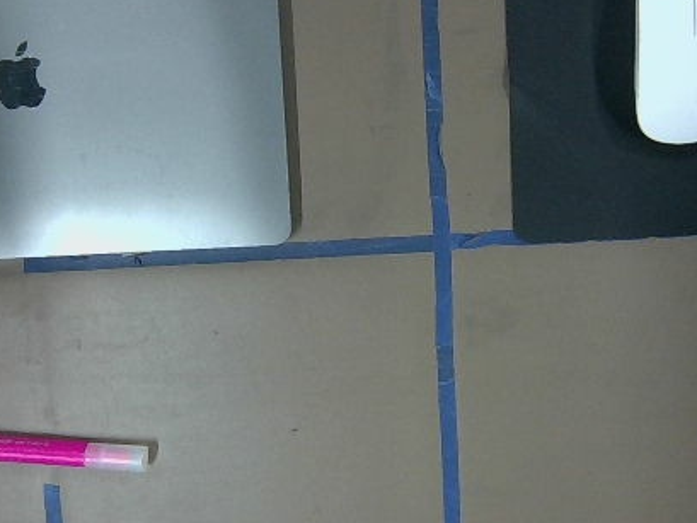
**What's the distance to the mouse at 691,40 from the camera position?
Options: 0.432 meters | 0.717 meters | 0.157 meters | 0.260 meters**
0.432 meters

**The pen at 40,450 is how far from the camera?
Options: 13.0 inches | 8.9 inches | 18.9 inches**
18.9 inches

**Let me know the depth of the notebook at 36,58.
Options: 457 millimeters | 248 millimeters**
457 millimeters

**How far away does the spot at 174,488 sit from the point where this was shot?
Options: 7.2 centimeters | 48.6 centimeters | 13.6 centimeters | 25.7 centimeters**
48.6 centimeters

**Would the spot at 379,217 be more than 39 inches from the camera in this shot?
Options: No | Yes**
No

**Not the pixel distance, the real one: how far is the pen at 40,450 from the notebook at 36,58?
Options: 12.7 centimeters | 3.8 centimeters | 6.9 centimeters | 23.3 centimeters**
23.3 centimeters

